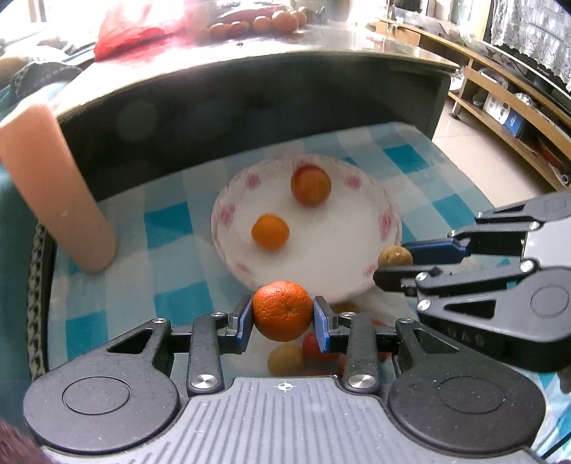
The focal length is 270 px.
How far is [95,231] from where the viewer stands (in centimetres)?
21.3

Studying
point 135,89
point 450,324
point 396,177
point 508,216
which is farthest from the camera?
point 396,177

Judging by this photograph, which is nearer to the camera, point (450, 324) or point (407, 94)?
point (450, 324)

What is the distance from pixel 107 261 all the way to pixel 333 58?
34.3 cm

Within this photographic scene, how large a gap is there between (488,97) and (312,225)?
4.372 feet

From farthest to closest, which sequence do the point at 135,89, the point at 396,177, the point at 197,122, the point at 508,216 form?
the point at 396,177 → the point at 197,122 → the point at 135,89 → the point at 508,216

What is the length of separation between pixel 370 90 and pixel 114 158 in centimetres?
35.2

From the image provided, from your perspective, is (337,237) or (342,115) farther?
(342,115)

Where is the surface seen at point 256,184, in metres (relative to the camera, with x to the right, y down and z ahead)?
(-0.032, -0.063, 0.288)

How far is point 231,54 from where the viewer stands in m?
0.231

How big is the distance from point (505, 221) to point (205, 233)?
0.880ft

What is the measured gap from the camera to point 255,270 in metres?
0.234

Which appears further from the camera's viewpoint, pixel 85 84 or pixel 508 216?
pixel 85 84

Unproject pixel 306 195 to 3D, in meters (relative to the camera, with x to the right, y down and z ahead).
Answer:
(0.021, -0.047, 0.268)

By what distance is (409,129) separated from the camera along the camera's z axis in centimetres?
39.0

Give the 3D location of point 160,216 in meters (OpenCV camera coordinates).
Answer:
(-0.145, -0.030, 0.286)

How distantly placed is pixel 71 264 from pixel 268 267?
234 mm

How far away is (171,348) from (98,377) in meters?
0.042

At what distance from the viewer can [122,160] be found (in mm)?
271

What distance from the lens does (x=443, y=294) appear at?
11.5 cm

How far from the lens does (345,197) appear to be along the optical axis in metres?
0.288

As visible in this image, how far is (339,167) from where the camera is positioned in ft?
0.957

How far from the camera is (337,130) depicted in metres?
0.367
